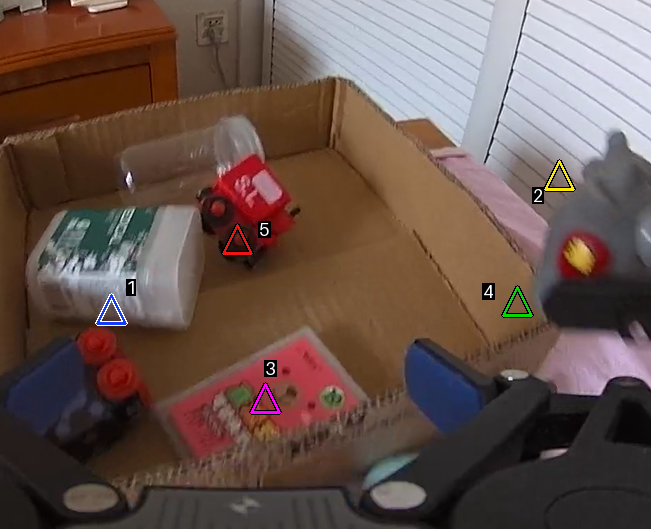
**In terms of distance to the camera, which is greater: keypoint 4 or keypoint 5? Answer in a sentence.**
Keypoint 5 is deeper.

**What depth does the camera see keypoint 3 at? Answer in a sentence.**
I'd say 238 millimeters.

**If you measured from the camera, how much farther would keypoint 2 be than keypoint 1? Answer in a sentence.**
It's 340 millimeters farther away.

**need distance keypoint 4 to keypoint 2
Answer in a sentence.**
It's about 396 millimeters.

